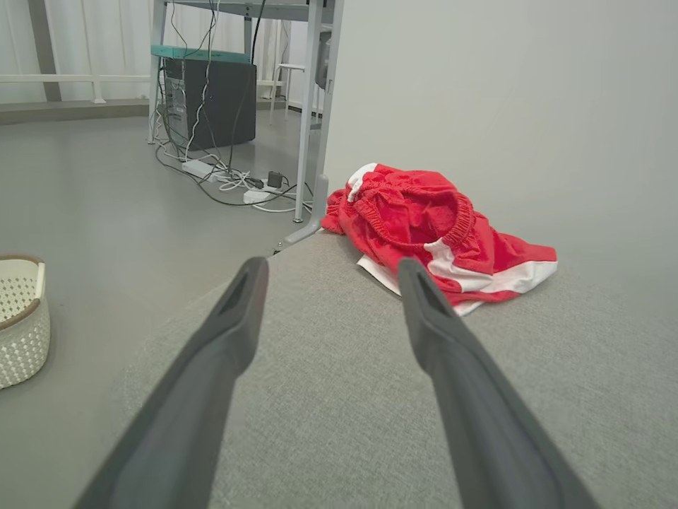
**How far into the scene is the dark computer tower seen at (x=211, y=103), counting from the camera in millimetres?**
about 1776mm

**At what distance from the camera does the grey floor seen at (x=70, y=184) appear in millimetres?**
about 1395mm

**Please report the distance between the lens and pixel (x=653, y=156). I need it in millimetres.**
about 595mm

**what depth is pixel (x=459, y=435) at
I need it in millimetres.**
about 64mm

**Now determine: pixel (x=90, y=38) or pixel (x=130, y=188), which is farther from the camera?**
pixel (x=90, y=38)

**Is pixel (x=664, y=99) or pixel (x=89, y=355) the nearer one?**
pixel (x=664, y=99)

